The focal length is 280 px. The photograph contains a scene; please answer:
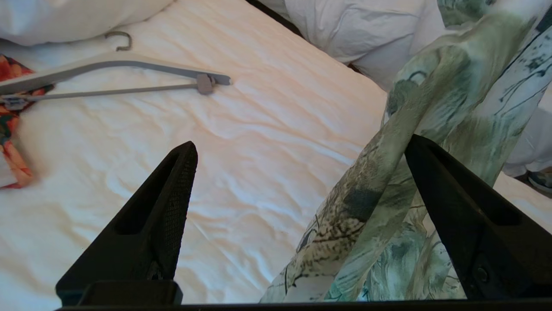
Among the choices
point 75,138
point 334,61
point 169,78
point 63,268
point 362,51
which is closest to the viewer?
point 63,268

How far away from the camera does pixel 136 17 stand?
2.198ft

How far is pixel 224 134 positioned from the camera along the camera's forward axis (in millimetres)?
524

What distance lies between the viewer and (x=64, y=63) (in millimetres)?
550

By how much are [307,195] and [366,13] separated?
821mm

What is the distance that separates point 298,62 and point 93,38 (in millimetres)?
471

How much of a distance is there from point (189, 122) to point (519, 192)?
659 mm

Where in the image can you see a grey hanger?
(129, 64)

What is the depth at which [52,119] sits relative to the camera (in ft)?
1.55

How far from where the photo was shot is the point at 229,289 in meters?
0.37

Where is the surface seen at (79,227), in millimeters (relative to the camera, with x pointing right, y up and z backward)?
(-269, -95, -376)

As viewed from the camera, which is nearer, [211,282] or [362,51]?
[211,282]

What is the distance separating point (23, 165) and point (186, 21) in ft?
1.68

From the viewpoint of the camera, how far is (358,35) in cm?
104.1

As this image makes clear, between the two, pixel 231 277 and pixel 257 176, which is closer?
pixel 231 277

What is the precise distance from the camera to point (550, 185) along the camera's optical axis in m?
1.38

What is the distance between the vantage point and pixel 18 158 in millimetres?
395

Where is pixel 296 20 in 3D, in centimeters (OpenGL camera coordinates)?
(8.2, 56.6, -114.1)
